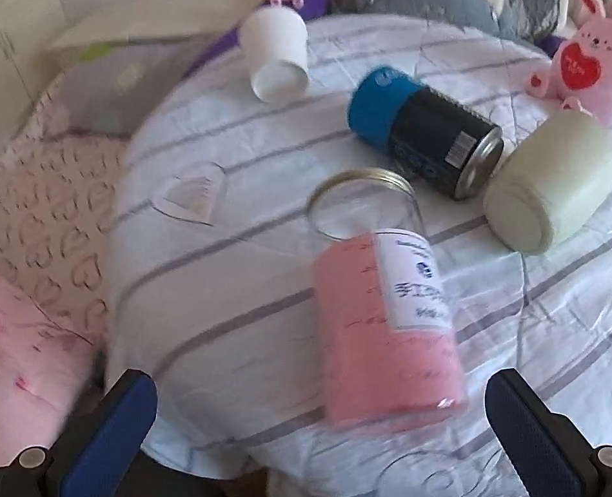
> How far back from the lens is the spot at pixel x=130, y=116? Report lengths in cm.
100.9 cm from the camera.
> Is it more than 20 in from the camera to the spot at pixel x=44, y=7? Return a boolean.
true
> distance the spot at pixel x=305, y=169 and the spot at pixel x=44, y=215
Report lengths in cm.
~92.4 cm
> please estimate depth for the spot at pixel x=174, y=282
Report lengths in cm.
About 25.4 cm.
